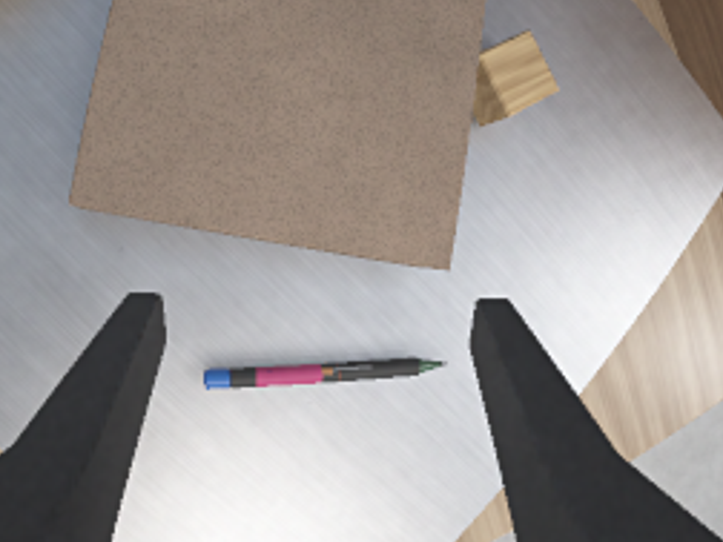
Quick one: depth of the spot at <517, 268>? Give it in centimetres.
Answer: 37.9 cm
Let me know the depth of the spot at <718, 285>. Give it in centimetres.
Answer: 42.4 cm
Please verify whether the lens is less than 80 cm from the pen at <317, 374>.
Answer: Yes
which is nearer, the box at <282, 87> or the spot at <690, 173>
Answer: The box at <282, 87>
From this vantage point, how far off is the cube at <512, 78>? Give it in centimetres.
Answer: 33.5 cm
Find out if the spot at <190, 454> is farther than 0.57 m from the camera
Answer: No
